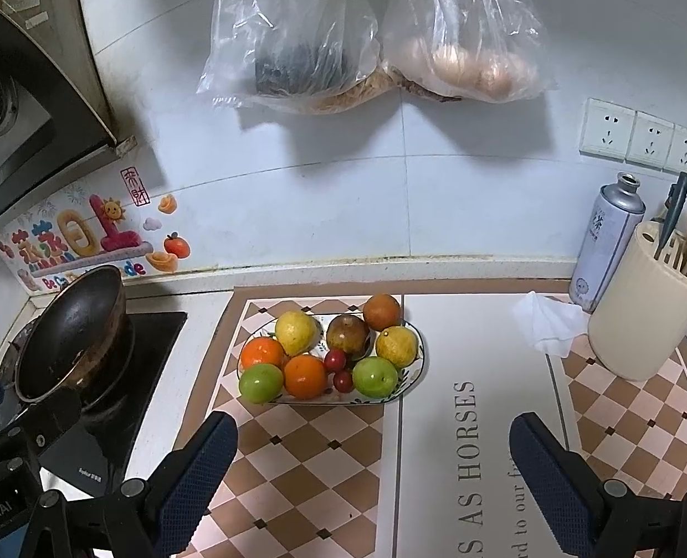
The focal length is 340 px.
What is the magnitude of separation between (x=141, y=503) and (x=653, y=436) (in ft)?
1.832

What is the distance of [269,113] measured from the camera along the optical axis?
1.411 ft

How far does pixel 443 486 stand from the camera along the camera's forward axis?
0.333m

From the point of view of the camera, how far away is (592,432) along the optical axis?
0.329 metres

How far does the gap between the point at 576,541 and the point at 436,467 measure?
0.347 m

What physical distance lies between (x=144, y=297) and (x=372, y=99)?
0.643m

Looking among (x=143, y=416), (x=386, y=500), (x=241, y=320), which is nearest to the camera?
(x=386, y=500)

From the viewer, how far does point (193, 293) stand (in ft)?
2.229

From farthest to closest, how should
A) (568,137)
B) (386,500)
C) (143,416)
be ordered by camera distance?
(143,416), (568,137), (386,500)

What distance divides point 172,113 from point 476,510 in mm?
669

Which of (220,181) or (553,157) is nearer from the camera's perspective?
(553,157)

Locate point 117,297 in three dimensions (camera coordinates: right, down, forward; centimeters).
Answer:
(-36.6, 1.8, 46.6)

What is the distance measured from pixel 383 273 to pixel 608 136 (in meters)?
0.441

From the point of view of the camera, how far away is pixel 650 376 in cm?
34.8

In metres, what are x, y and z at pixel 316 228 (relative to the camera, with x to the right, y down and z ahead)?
(-0.044, -0.083, 0.559)

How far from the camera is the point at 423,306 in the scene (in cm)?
54.7

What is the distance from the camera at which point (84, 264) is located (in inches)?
26.52

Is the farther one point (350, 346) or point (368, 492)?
point (350, 346)

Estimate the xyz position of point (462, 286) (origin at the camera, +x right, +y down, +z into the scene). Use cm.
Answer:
(20.4, 1.0, 56.5)

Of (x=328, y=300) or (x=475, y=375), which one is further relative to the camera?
(x=328, y=300)

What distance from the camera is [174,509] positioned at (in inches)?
2.55

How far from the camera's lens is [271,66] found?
0.280m

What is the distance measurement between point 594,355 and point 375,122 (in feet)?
1.546
